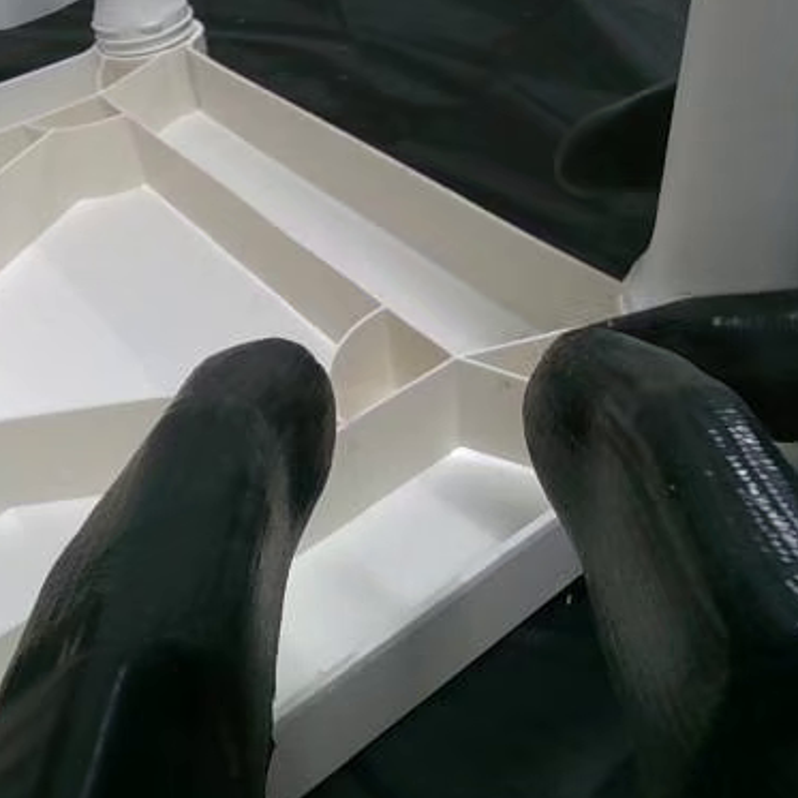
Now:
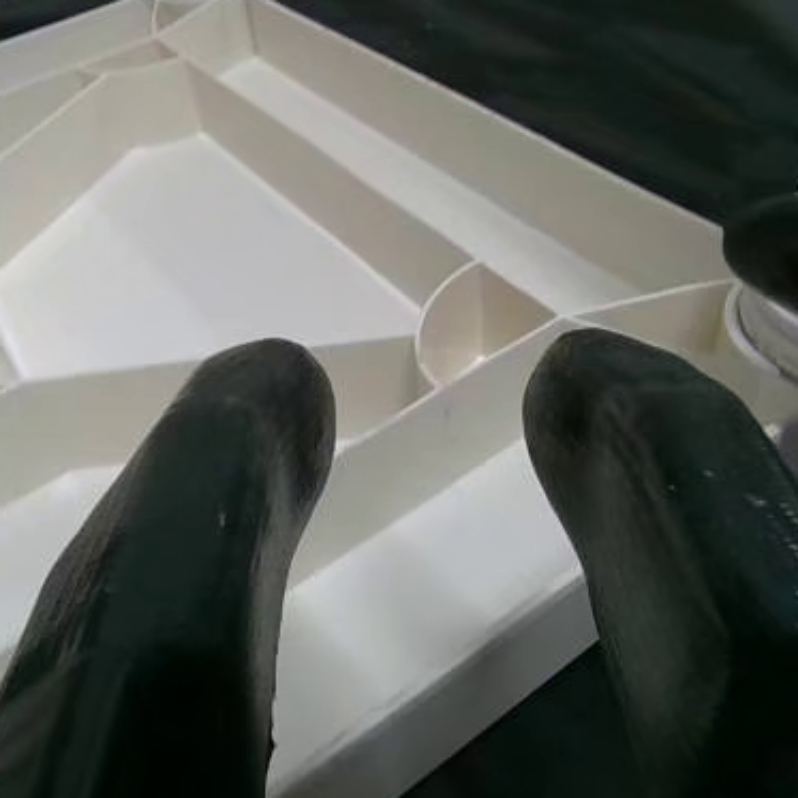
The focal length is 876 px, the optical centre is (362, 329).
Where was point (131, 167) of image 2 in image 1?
[68, 218]
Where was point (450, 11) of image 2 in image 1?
[364, 65]
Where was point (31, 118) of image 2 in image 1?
out of view
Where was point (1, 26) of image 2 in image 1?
out of view
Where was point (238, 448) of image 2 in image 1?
on the gripper
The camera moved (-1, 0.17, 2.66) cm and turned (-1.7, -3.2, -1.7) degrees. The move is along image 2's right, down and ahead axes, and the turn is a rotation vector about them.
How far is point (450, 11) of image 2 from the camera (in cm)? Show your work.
Same point in image 1: (364, 65)
Lens distortion: small
Without the rotation = (364, 65) rotated by (1.7, 3.2, 1.7) degrees = (422, 37)
Disparity in x = 422 - 450 = -28 px
Pixels from centre = 422 - 362 = 60 px
Depth = (focal length * move right - pixels from centre * move ahead) / disparity = (876 * (-1) - 60 * 2.66) / (-28) = (-876 - 159.6) / (-28) = -1035.6 / (-28) = 37.0 cm
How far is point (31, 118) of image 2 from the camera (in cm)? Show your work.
Same point in image 1: out of view, so can't triangulate
Depth ≈ 29.8 cm
